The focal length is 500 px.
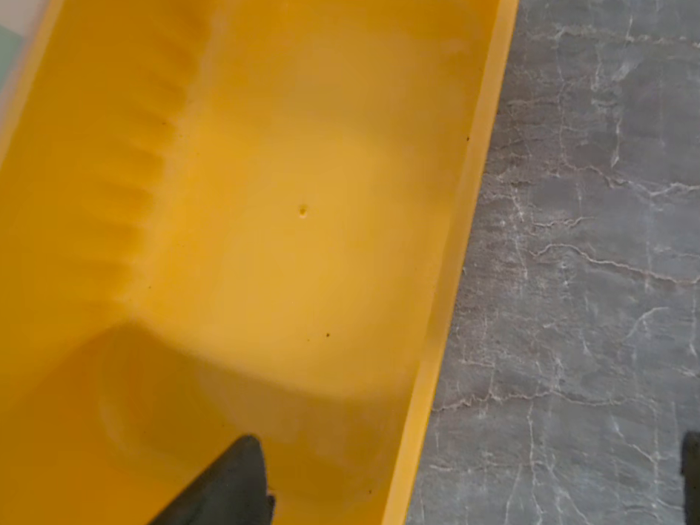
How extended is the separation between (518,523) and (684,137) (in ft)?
0.509

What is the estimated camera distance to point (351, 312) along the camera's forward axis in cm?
21.6

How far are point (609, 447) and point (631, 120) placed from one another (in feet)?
0.397

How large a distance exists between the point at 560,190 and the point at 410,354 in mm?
88

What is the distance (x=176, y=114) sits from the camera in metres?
0.241

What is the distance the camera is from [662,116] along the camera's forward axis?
6.98 inches

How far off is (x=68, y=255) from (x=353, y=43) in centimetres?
13.7

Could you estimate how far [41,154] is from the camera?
20.3 centimetres

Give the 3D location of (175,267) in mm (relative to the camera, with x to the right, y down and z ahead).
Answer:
(-72, 0, 245)

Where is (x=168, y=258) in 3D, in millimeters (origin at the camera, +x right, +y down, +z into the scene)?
(-75, -4, 246)

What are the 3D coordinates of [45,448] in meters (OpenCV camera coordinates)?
(-0.104, 0.060, 0.222)

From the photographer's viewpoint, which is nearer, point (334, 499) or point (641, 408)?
point (641, 408)

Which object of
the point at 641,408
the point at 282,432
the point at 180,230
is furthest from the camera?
the point at 180,230

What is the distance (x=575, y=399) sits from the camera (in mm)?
185

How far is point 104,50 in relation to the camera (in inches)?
8.19

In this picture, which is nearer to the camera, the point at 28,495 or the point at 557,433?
the point at 557,433

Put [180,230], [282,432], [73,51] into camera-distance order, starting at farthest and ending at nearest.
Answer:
[180,230]
[282,432]
[73,51]

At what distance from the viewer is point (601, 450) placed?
18.1 cm

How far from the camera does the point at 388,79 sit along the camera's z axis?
0.709 ft

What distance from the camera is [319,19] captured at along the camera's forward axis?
9.04 inches

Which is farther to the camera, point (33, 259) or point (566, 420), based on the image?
point (33, 259)

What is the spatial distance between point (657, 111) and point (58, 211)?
0.235 metres

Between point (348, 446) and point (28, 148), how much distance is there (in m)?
0.153
